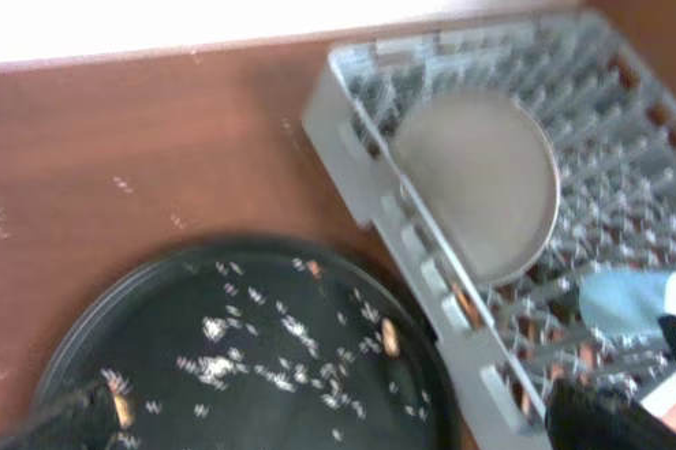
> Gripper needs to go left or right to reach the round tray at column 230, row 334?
It's left for the round tray at column 230, row 334.
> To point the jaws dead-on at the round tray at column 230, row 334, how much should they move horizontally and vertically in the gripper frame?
Move 9.8 centimetres left and 18.3 centimetres down.
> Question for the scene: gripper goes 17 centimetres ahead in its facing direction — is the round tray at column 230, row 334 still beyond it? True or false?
True.
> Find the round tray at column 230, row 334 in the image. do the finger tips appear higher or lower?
In the image, the finger tips appear lower than the round tray at column 230, row 334.
